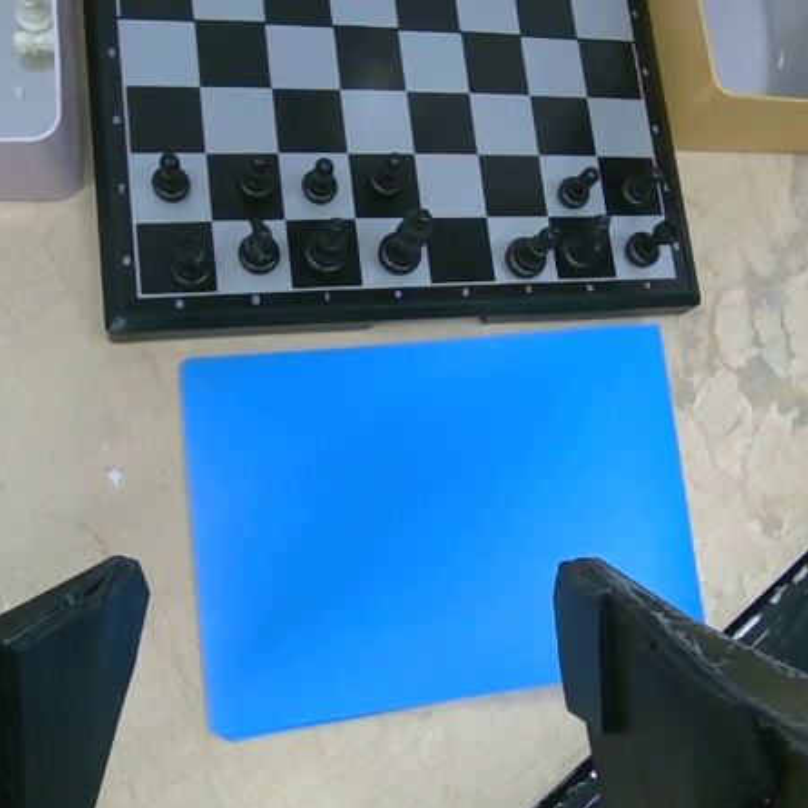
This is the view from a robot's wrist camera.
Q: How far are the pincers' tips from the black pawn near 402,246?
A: 22.7 cm in a straight line.
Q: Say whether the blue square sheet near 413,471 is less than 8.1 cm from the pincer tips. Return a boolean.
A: False
